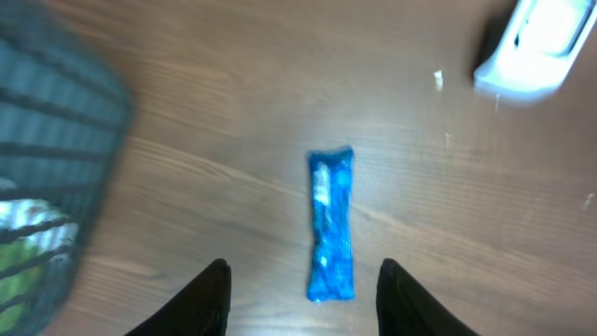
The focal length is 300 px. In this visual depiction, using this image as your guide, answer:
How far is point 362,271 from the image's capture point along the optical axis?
41.0 centimetres

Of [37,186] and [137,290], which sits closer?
[37,186]

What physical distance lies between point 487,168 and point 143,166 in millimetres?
475

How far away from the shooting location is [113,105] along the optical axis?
0.340 meters

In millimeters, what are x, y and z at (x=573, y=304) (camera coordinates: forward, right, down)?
(417, 380, 188)

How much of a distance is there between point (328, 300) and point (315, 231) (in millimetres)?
98

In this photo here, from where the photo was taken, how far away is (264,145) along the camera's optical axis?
1.358 ft

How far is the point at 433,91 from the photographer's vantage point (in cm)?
42.4

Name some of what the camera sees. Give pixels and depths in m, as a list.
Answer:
- blue packet [331,224]: 0.379 m

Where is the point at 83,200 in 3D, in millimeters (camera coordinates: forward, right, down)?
(344, -248, 36)

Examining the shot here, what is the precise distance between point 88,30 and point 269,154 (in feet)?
0.996

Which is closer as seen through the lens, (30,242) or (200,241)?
(30,242)

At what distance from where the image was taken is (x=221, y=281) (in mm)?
86

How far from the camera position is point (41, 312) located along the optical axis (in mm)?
338

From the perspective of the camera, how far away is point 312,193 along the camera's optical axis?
39.2 centimetres

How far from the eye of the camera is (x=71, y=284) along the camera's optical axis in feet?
1.276

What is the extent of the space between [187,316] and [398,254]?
0.393 m

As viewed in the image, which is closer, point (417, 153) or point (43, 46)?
point (43, 46)
